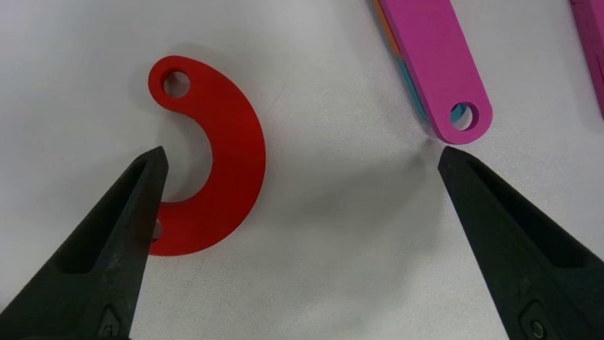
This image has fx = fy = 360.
How far is point x=141, y=60 from where the picture was taken? Give it in millimeters. Number only.
123
Tell me the distance from the viewpoint to the pink strip at x=436, y=59. Give it in millimeters. Number only.
121
How far back from the lens is point x=79, y=290? Give it in millimeters. Number only.
67
How far into the scene is the red C-shaped curve at x=228, y=154, counting from the camera? Give it in millimeters. Number only.
122
If I'm looking through this camera, how far away is point x=19, y=9? Give it in millimeters. Number only.
119
Where along the depth axis is point x=384, y=241, counting from the camera? Give it in millimeters. Number only.
134
